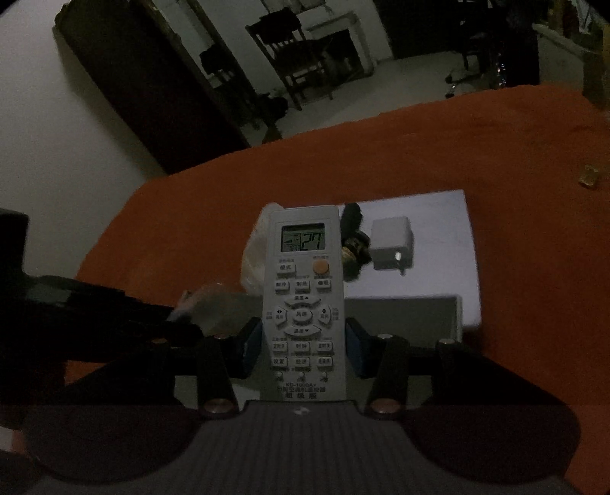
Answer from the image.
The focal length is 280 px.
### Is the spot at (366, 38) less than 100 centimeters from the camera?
Nope.

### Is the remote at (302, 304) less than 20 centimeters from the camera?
Yep.

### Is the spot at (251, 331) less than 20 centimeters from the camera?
Yep.

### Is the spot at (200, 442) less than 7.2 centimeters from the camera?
Yep.

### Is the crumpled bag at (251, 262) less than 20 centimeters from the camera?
Nope.

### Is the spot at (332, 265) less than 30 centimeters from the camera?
Yep.

